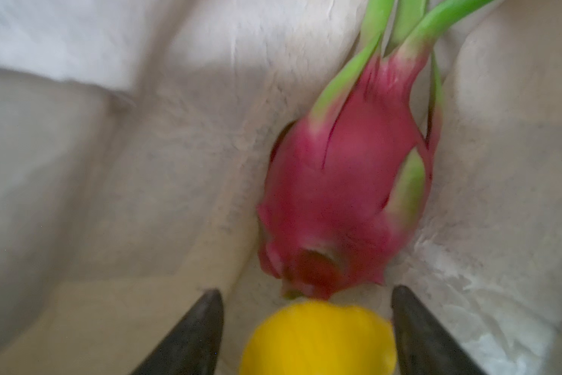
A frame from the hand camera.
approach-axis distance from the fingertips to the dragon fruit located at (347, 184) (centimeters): 3.1
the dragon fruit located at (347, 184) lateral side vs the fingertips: right
